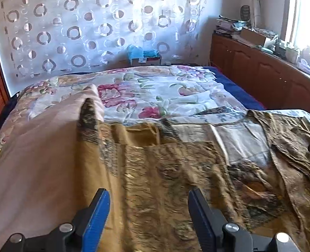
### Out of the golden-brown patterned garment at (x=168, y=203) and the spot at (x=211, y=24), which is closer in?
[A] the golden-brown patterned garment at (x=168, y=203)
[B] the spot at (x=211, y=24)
[A]

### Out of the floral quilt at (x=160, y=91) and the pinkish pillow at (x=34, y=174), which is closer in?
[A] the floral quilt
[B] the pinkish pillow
[B]

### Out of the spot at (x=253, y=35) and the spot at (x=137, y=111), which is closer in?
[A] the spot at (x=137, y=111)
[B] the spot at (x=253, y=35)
[A]

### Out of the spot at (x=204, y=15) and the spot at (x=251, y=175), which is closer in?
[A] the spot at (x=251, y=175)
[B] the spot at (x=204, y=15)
[A]

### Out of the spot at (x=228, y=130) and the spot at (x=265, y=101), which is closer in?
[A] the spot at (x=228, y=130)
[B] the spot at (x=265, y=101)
[A]

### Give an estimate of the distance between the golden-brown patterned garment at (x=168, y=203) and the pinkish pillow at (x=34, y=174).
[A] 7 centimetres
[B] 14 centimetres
[B]

